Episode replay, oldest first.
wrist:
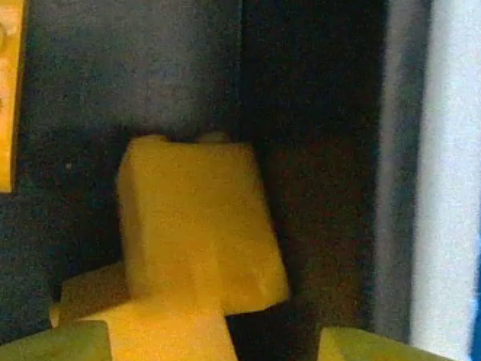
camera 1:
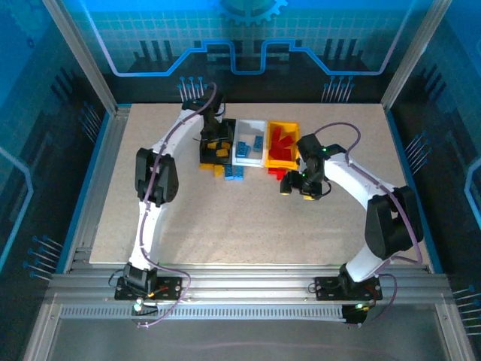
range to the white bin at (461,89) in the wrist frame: 9.5 cm.
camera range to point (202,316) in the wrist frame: 13.7 cm.
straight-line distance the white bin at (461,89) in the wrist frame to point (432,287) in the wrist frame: 3.4 cm.
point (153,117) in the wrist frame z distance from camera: 15.8 cm.
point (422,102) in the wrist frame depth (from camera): 9.5 cm.
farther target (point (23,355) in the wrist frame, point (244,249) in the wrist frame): Point (244,249) in the wrist frame.
